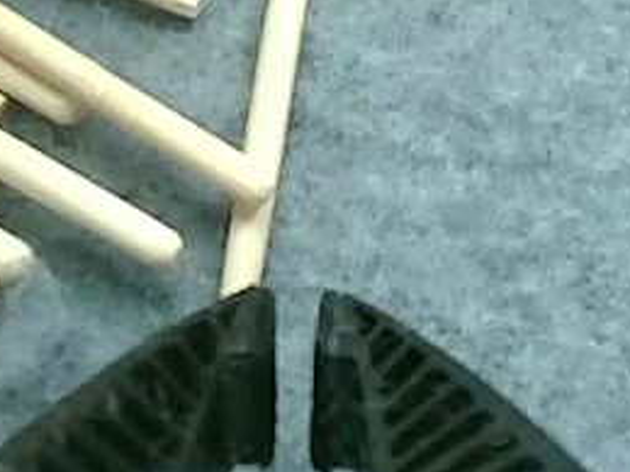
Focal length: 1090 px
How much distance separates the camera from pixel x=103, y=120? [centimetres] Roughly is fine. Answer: 16
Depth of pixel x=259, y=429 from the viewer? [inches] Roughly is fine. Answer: 5
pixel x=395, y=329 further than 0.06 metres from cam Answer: yes
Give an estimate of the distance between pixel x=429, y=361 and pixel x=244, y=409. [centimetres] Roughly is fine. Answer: 2
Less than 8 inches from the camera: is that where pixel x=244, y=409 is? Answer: yes
